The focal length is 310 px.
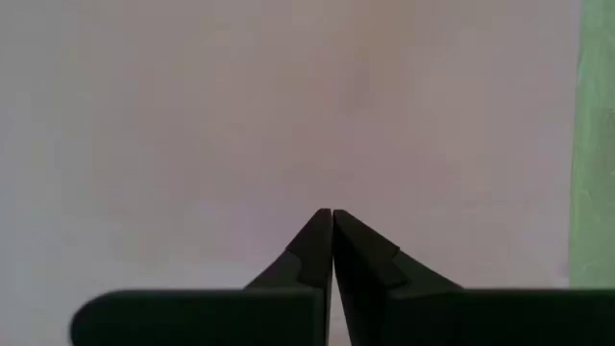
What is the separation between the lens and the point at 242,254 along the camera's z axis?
0.13 metres

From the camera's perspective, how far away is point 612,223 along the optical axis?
0.14m

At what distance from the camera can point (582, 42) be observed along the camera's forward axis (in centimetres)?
12.7

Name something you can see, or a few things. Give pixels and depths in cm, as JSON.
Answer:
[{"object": "salmon sheet", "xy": [289, 107], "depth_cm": 12.6}]

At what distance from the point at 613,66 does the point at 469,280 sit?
0.11 m

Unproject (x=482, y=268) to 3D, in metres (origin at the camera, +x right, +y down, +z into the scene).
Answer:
(0.078, 0.041, 0.136)

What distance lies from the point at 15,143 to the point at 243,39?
0.10m

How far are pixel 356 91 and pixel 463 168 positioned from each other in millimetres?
55

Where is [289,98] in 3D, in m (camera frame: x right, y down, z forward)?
(-0.006, -0.030, 0.125)

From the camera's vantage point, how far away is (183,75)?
0.404 ft

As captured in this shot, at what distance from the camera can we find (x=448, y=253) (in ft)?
0.44

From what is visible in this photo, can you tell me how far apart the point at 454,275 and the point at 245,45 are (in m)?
0.13

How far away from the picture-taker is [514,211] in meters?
0.13

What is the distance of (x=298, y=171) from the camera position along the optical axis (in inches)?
5.06

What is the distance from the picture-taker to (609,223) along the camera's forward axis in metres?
0.14
